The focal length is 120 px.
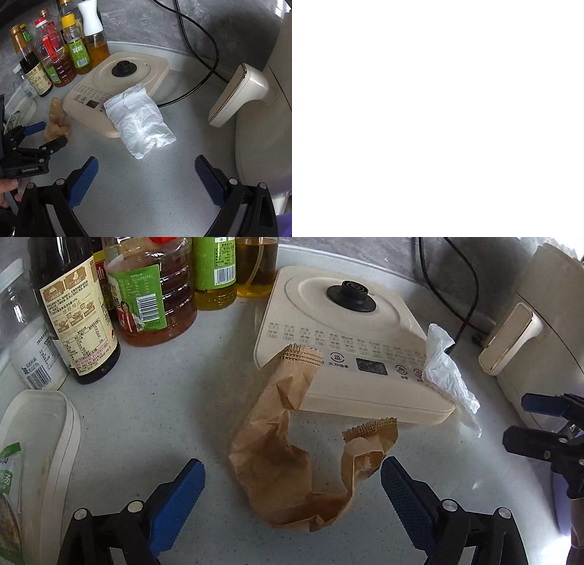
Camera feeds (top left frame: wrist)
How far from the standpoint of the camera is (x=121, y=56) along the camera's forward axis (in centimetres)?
29.3

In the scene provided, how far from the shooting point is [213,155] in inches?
6.69

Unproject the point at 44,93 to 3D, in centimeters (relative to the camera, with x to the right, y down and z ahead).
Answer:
(-30.3, -7.5, 26.9)

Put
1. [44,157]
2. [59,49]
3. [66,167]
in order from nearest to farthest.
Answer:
[44,157]
[66,167]
[59,49]

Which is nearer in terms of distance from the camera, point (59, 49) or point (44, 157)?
point (44, 157)

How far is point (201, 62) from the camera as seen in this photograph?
240mm

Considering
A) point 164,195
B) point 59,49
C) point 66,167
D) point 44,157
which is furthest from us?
point 59,49

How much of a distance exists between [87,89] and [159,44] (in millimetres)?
201

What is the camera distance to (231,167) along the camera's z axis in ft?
0.505

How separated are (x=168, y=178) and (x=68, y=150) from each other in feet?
0.581

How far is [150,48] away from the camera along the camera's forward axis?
0.910 ft

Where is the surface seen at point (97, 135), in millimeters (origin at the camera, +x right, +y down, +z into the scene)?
(-83, 29, 199)

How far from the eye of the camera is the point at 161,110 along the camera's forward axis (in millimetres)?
223

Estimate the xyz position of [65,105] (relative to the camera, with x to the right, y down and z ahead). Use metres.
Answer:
(-0.158, -0.027, 0.206)

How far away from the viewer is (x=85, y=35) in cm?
23.4

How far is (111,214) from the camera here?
0.128 meters

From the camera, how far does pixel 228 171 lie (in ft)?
0.498

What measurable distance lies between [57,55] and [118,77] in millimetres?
182

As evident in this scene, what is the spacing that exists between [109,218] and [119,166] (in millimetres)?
83

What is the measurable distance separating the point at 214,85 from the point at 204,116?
0.104 meters

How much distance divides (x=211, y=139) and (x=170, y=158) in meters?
0.077

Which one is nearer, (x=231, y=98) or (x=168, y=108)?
(x=231, y=98)

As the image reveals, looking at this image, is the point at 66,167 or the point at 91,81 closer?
the point at 66,167
